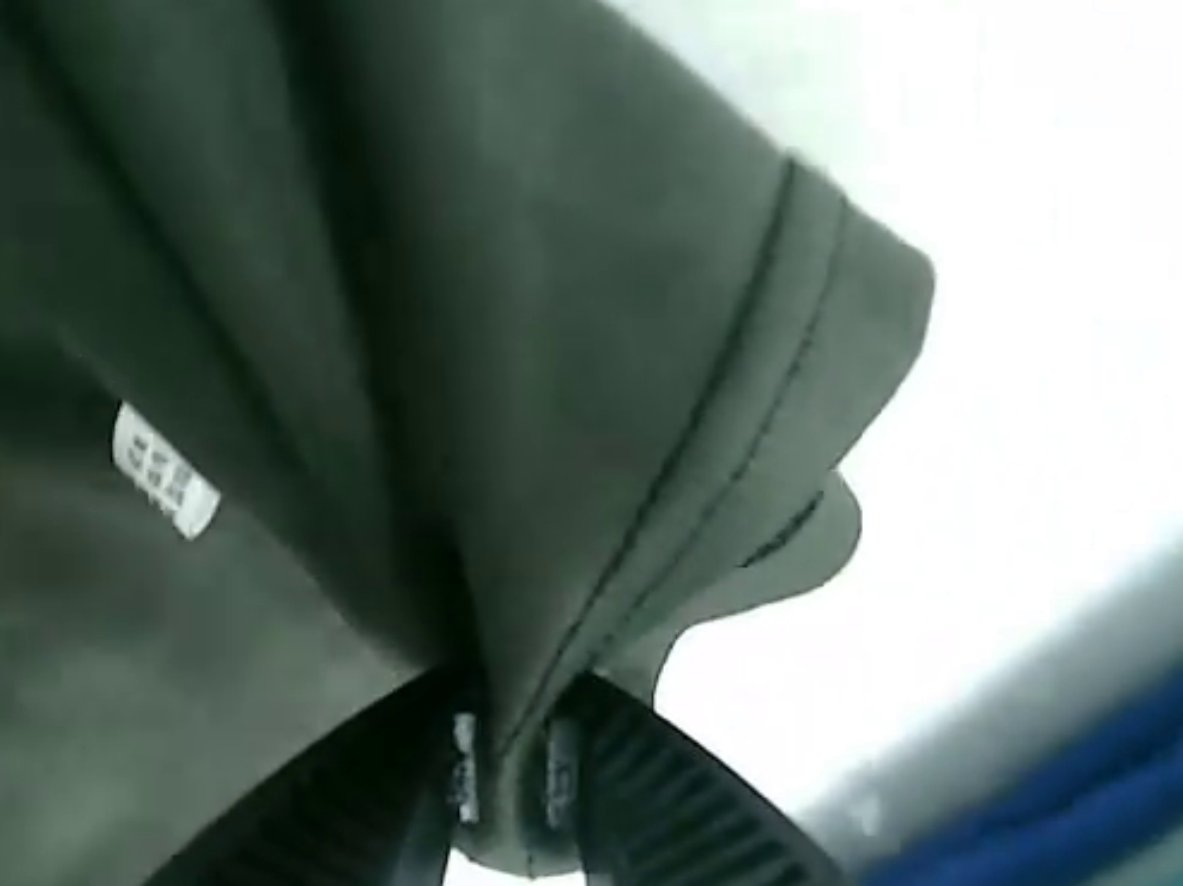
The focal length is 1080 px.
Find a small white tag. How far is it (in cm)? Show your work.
Pixel: (164, 470)
Endpoints: (113, 427), (209, 523)
Apparent size = sqrt((209 - 113)^2 + (523 - 427)^2) = 136 px
Real size: about 1.9 cm
Distance = focal length * real size / apparent size = 1080 * 1.9 / 136 = 15.1 cm
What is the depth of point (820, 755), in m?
0.182
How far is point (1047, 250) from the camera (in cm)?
13.7
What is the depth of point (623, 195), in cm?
12.8
